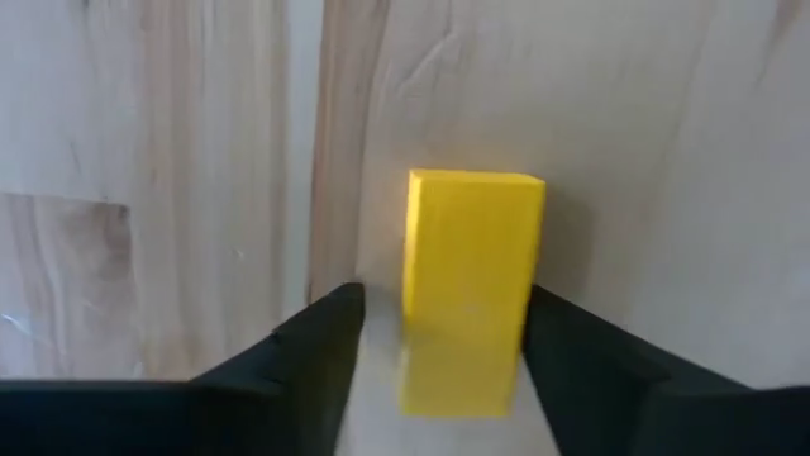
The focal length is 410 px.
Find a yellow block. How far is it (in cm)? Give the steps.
Position in the image: (473, 209)
Opposite edges: (403, 290), (527, 298)
Size in the image = √((527 - 403)² + (298 - 290)²) = 124 px
Physical size ≈ 2.6 cm
Depth = focal length × physical size / size in the image = 410 × 2.6 / 124 = 8.6 cm
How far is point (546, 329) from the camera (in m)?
0.087
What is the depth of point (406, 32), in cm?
8.5
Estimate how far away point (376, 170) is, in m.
0.093
